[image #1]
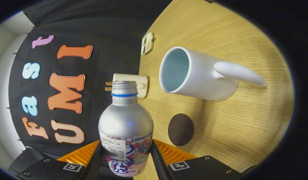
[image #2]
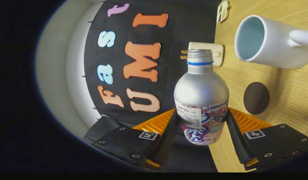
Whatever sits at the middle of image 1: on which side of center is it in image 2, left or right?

Right

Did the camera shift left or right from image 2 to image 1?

Right

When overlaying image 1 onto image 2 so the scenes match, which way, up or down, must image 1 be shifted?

Up

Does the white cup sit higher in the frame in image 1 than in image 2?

No

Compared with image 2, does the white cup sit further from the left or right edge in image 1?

Right

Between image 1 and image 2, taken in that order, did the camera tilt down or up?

Down

